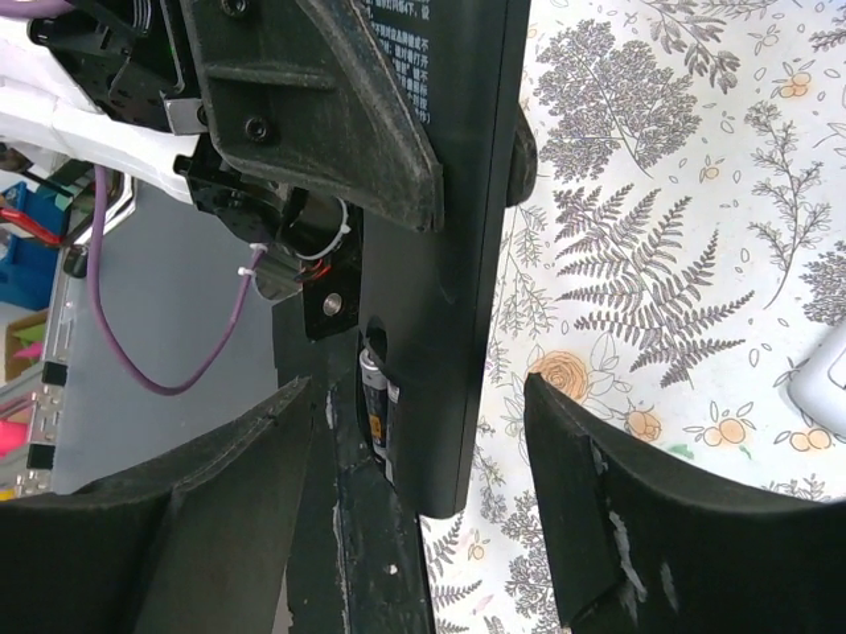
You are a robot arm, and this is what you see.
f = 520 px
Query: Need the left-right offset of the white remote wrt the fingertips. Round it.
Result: Right by 7 inches
